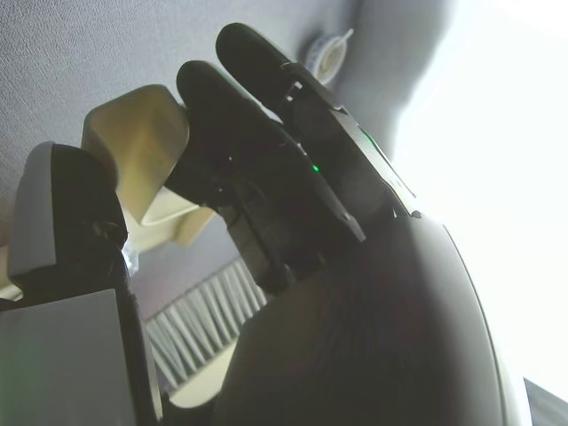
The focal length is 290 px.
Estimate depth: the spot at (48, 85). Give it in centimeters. approx. 12.6 cm
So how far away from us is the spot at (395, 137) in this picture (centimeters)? approx. 38.2 cm
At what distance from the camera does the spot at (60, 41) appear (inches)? approx. 4.7 in
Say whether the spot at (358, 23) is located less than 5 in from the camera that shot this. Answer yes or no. no
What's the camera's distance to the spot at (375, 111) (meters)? approx. 0.366 m
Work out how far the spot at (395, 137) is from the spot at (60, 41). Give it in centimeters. approx. 34.6 cm
